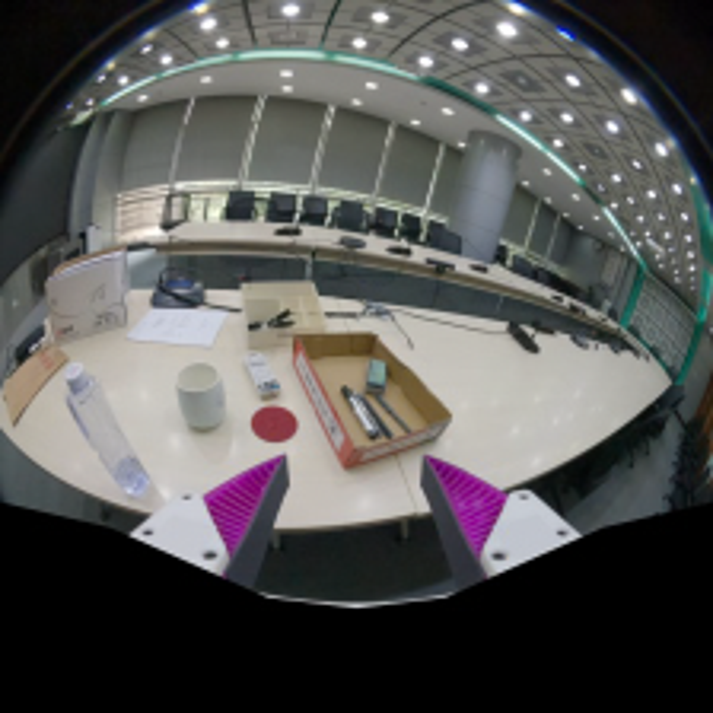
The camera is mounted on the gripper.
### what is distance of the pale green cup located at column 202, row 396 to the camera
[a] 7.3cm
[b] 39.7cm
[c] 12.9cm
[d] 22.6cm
b

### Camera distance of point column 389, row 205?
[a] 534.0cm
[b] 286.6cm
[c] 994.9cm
a

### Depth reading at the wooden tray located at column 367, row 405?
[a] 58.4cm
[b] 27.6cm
a

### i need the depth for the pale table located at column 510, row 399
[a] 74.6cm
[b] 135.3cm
a

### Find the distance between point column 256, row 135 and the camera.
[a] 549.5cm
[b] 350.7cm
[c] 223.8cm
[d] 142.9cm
b

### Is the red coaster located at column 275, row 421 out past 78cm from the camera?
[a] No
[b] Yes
a

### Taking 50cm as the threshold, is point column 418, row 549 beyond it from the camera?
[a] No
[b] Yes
b

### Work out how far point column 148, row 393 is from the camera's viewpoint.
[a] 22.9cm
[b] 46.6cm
b

